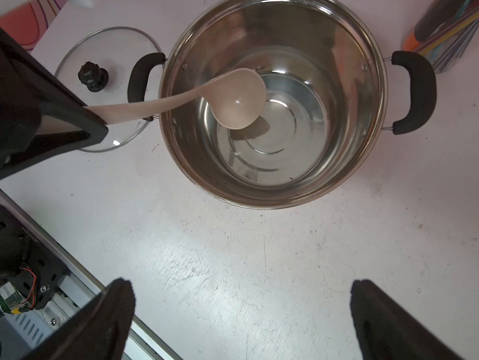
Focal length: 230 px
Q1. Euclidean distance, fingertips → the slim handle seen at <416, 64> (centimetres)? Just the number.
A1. 27.0

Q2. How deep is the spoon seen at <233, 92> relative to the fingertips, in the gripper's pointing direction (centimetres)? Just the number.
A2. 28.8

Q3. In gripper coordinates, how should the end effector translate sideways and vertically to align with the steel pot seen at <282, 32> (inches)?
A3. right: 2.0, up: 3.9

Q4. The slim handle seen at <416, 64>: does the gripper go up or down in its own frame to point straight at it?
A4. up

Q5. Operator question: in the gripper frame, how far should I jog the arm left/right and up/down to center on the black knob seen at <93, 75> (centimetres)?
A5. left: 27.1, up: 3.9

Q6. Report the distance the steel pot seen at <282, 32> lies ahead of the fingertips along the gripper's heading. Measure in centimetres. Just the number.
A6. 31.7

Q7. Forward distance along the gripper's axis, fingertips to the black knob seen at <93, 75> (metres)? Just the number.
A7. 0.357

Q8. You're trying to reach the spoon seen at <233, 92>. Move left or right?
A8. left

